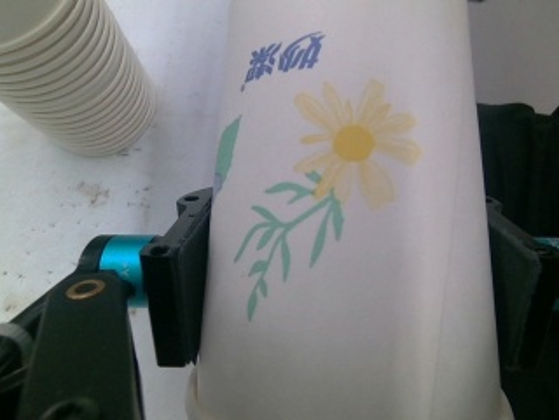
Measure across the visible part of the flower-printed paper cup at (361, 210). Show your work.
True size ≈ 5.5 cm
Edges: (213, 210), (484, 210)
Size in the image = 484 − 213 = 271 px
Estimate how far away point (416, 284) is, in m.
0.065
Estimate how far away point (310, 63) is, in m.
0.072
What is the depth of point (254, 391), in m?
0.068
